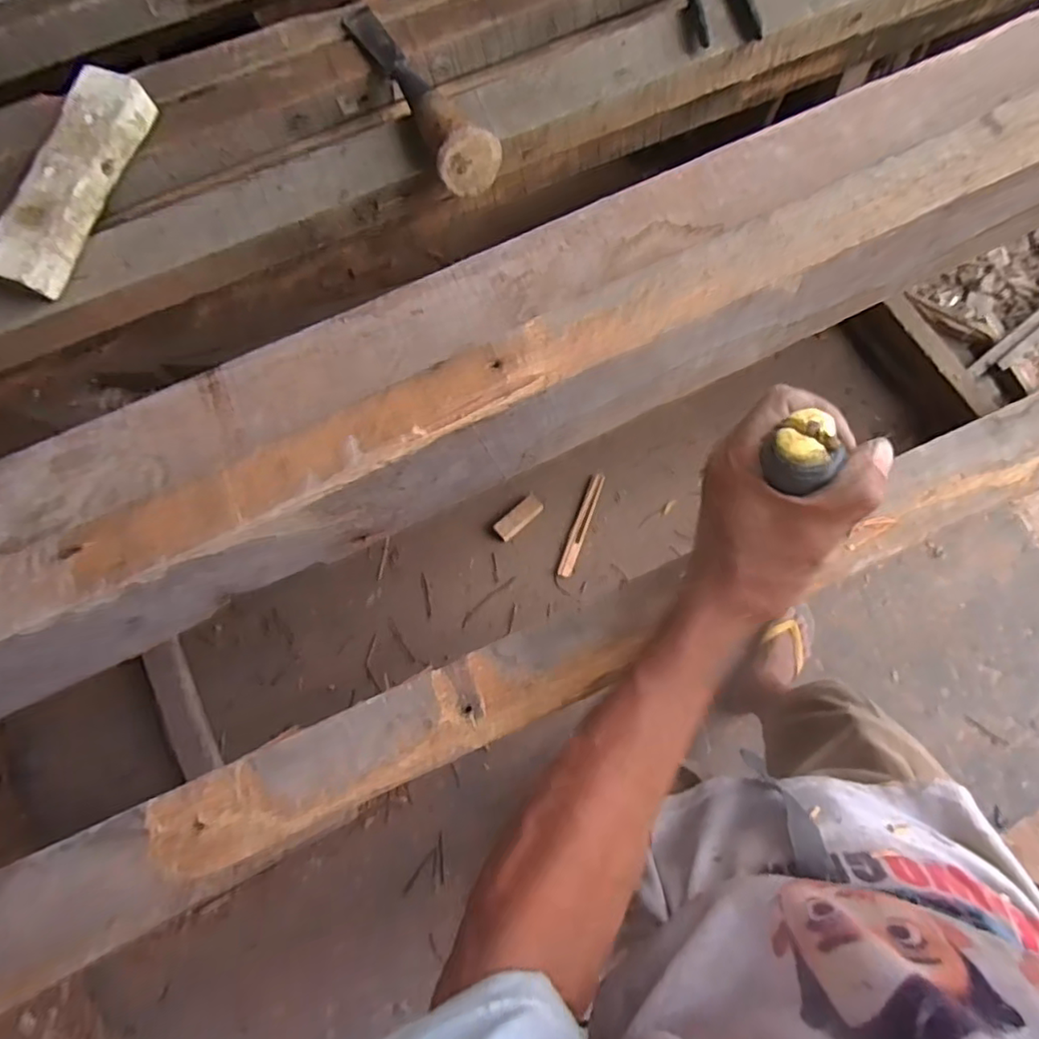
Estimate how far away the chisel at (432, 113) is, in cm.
50.9
